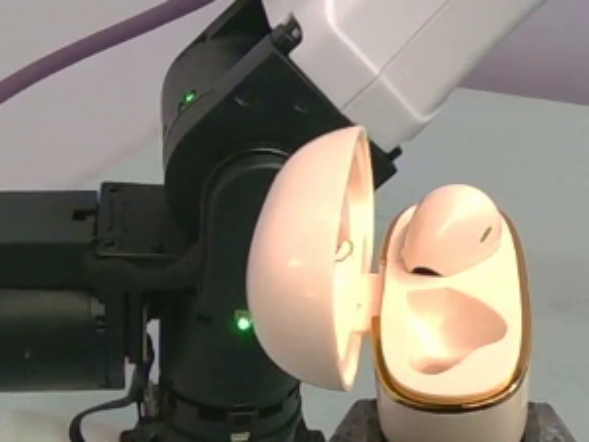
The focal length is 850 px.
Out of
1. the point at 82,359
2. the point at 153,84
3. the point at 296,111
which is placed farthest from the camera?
the point at 153,84

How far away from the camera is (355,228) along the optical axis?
0.402 feet

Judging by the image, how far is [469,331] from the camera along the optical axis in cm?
11.7

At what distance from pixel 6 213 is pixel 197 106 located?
0.082 meters

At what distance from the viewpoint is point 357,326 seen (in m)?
0.117

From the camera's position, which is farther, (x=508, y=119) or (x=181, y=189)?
(x=508, y=119)

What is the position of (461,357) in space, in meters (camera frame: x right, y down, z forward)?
(0.023, 0.019, 0.114)

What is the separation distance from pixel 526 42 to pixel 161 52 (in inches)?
14.92

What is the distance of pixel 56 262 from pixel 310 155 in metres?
0.195

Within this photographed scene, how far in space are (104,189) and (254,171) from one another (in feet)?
0.265

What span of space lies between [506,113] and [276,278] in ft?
2.525

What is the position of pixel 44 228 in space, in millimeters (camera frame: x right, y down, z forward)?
(-80, 4, 308)

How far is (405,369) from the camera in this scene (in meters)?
0.113

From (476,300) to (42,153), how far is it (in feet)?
2.573

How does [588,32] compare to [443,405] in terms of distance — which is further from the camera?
[588,32]

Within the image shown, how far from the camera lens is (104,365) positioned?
0.314 metres

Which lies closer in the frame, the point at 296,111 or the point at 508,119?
the point at 296,111

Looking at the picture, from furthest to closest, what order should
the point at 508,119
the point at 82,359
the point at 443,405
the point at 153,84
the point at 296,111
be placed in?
1. the point at 153,84
2. the point at 508,119
3. the point at 82,359
4. the point at 296,111
5. the point at 443,405

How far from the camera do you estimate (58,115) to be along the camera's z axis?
87.0cm

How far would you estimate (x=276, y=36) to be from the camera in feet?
0.882

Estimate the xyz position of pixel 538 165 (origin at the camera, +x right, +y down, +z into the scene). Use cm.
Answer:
(21.9, -5.1, 74.9)

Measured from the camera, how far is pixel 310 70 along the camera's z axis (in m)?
0.265

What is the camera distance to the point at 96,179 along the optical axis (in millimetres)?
894
